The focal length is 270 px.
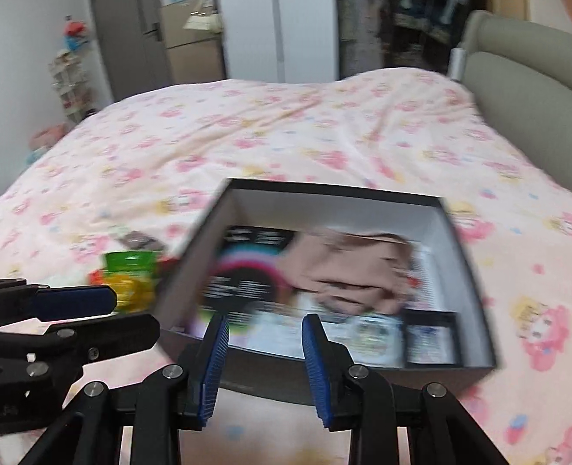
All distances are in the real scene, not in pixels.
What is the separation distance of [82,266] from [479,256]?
62.7cm

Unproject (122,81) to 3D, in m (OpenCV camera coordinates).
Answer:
(-1.648, -1.628, 2.098)

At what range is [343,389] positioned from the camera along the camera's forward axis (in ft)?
0.23

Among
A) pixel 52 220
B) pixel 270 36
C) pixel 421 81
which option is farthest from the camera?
pixel 270 36

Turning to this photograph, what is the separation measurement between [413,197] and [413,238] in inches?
2.63

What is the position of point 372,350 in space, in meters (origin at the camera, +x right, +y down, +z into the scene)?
(0.085, 0.112, 0.233)

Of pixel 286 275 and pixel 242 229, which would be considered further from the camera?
pixel 242 229

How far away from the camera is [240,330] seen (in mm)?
245

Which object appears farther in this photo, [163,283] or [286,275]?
[286,275]

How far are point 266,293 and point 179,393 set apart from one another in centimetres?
21.8

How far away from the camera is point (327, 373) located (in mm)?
77

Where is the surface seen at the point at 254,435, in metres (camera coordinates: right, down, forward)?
(-0.026, 0.188, 0.197)

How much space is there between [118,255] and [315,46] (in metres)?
1.78

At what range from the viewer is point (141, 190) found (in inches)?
19.72

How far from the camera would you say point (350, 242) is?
30.1cm

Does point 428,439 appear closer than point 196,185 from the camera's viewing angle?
Yes

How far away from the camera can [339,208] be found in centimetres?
35.2

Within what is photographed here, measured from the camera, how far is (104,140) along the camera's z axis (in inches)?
30.26

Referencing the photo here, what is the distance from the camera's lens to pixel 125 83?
83.27 inches

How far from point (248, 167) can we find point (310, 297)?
35.1 centimetres

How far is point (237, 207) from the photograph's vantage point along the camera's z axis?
14.88 inches

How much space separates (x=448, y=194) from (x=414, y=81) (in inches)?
25.49

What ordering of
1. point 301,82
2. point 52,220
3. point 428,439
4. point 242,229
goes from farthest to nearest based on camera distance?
point 301,82 → point 52,220 → point 242,229 → point 428,439
